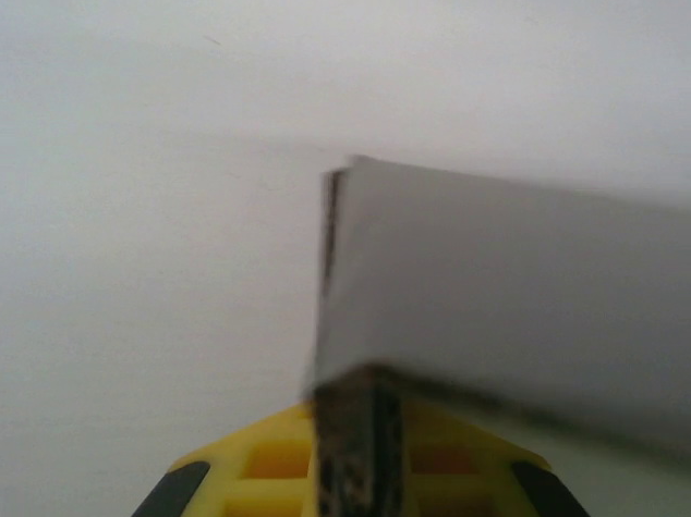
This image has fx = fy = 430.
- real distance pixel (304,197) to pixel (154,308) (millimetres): 63
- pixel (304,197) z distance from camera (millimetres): 156
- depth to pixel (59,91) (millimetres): 149
